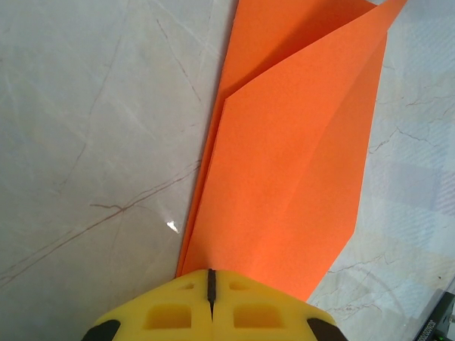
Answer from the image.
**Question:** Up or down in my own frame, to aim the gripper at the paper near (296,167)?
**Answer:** up

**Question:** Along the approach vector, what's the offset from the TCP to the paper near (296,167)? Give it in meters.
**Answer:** 0.032

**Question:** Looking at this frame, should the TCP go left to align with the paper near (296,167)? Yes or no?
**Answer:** no

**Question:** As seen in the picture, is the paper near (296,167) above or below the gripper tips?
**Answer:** above

